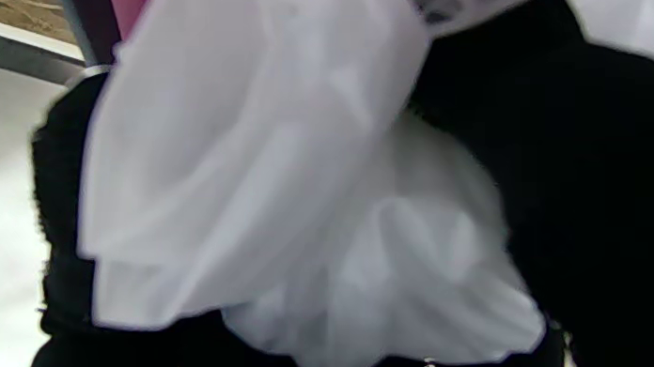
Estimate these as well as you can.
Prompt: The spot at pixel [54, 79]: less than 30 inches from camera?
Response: yes

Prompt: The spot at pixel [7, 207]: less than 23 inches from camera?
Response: yes

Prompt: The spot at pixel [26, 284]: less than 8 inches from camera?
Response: no

